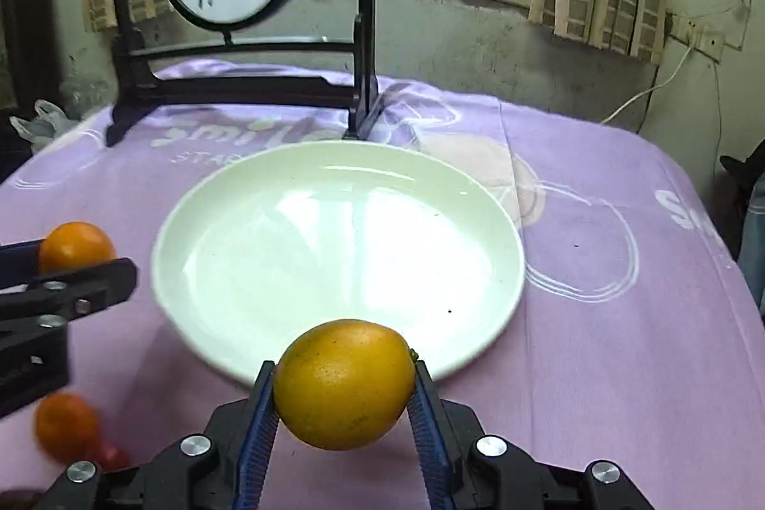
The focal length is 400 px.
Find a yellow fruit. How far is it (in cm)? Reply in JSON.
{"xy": [344, 380], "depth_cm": 9.5}
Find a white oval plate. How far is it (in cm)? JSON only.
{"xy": [302, 236], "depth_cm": 29.9}
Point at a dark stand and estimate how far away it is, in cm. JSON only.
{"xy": [142, 91], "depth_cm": 47.2}
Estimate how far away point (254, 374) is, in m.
0.183
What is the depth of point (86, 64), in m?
1.128
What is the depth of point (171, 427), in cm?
19.4
